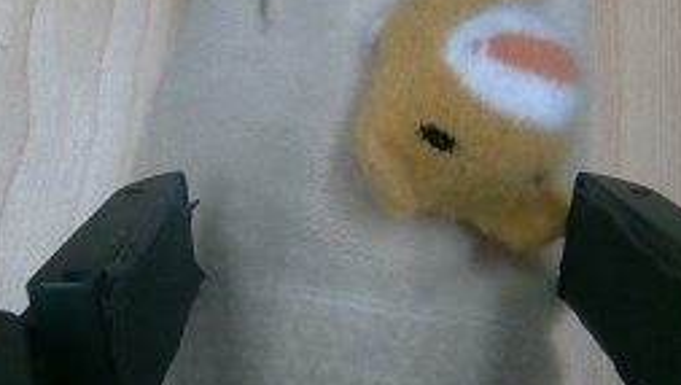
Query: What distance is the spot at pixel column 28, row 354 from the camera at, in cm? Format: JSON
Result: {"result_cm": 6.4}
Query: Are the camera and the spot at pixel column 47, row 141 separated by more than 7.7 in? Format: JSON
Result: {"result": false}
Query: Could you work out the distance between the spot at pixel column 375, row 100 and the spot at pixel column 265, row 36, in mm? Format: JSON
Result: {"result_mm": 34}
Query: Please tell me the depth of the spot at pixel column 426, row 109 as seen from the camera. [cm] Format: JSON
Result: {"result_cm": 8.6}
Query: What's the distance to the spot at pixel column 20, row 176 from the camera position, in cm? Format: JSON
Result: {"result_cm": 13.6}
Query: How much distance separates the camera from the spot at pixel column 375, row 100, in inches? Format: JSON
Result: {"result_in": 3.5}
